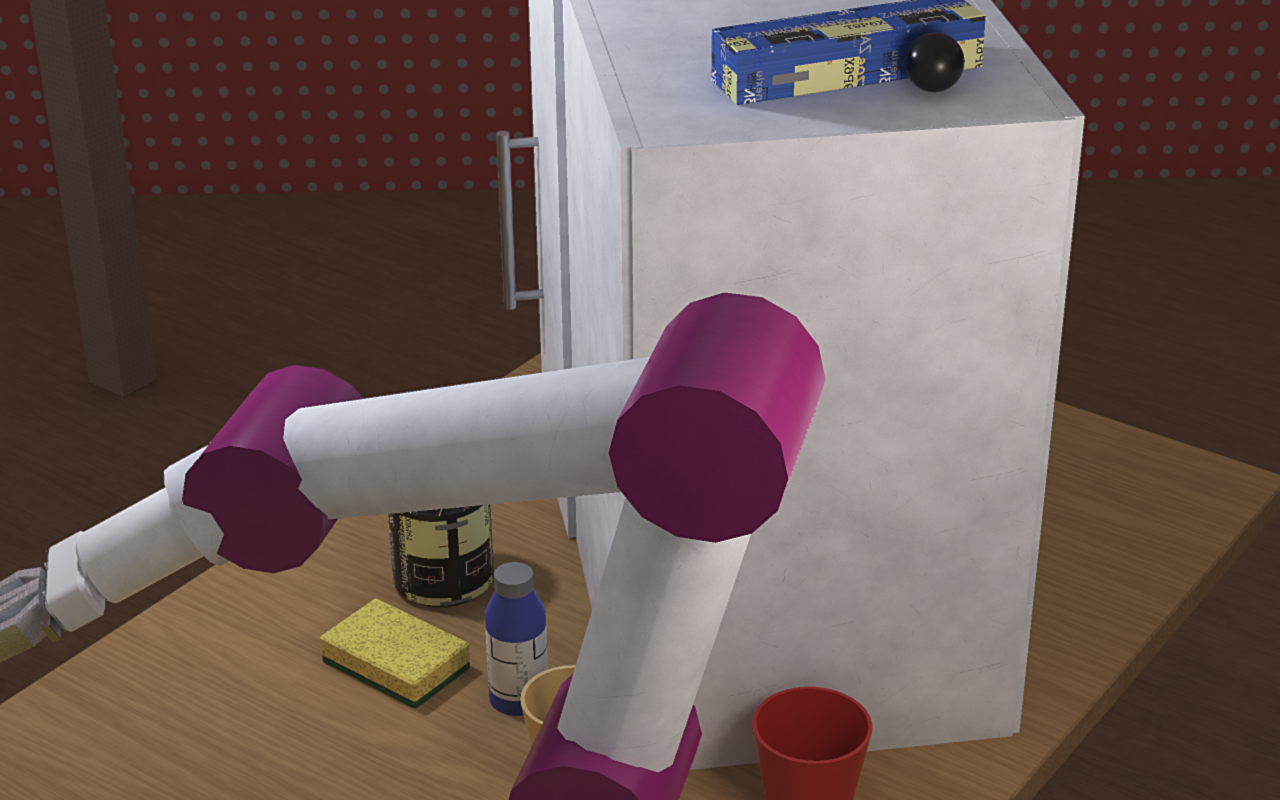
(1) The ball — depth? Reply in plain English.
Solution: It's 1.45 m away.
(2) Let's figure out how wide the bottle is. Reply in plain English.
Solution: I'd say 0.05 m.
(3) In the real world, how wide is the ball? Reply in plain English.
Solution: About 0.04 m across.
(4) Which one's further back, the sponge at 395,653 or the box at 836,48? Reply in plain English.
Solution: The sponge sits farther back.
